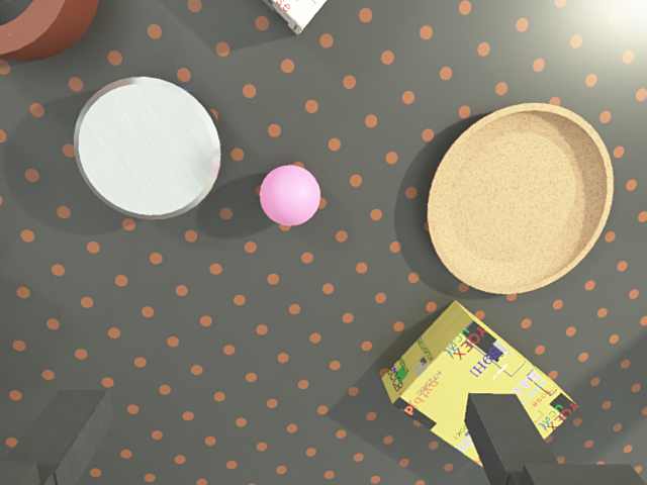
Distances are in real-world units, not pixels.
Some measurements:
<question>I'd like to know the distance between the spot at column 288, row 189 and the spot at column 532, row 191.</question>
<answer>~18.6 cm</answer>
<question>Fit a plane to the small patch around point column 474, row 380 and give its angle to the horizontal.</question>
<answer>~0°</answer>
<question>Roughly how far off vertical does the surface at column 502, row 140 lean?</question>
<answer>~88°</answer>
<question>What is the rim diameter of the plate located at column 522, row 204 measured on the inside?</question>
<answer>~13.0 cm</answer>
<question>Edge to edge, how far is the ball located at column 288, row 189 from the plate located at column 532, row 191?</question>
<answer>~7.7 cm</answer>
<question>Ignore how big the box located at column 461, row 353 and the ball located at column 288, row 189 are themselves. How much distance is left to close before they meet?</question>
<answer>~13.8 cm</answer>
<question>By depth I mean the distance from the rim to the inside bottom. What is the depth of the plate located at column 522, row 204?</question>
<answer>~1.3 cm</answer>
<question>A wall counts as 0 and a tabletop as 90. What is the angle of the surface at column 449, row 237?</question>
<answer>~63°</answer>
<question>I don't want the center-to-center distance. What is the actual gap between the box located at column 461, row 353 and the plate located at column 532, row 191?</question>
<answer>~1.8 cm</answer>
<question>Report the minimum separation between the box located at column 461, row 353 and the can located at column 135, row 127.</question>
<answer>~20.0 cm</answer>
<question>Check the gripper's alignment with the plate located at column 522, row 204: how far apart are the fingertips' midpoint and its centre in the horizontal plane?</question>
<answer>~17.9 cm</answer>
